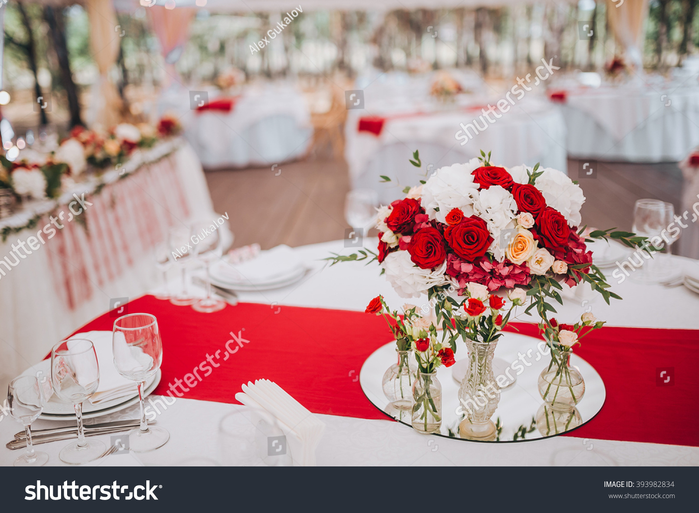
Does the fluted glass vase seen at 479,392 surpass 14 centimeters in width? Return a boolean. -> False
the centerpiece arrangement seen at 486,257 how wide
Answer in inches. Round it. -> Approx. 17 inches
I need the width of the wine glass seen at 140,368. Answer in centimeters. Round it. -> Approx. 7 centimeters
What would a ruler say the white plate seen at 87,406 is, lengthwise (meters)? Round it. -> Approx. 0.23 meters
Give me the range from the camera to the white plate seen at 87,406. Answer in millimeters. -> Approx. 1322 millimeters
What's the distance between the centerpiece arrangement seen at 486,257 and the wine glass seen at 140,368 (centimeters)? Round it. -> Approx. 58 centimeters
